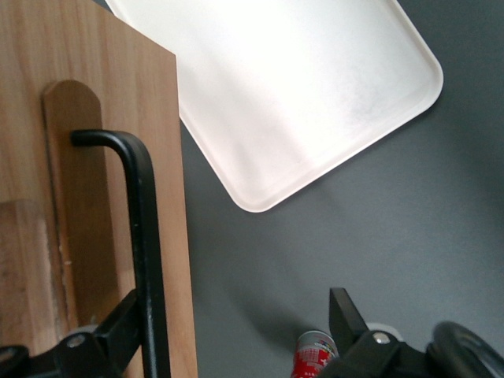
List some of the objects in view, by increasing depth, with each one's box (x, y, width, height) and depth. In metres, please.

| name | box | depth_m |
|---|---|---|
| white plastic tray | [107, 0, 336, 212] | 0.359 |
| red soda can | [291, 331, 47, 47] | 0.362 |

